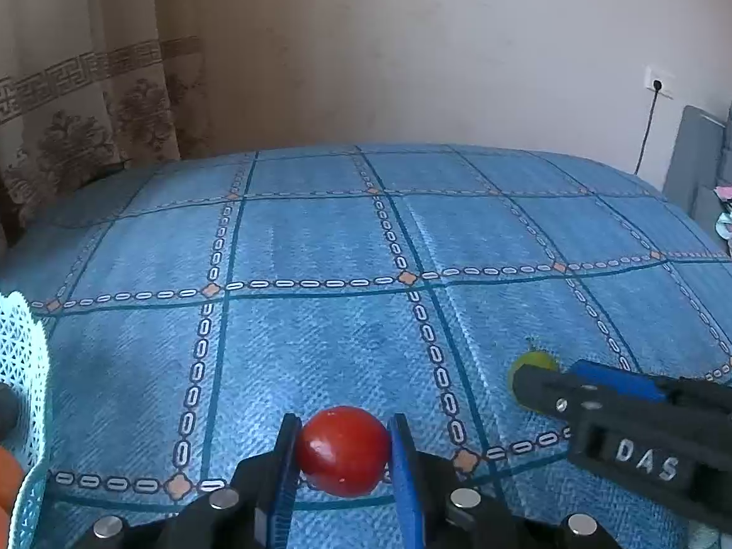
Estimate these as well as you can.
Give me the width of the red tomato at pixel 343,446, please. Use inches. -> 1.0 inches
distance the red tomato at pixel 343,446 and the blue bedspread at pixel 211,299
Use inches. -> 6.2 inches
camera to the red tomato at pixel 343,446 distance pls
Use inches. -> 4.1 inches
Tell me the distance from the viewpoint to the blue bedspread at pixel 211,299. Use inches. -> 9.1 inches
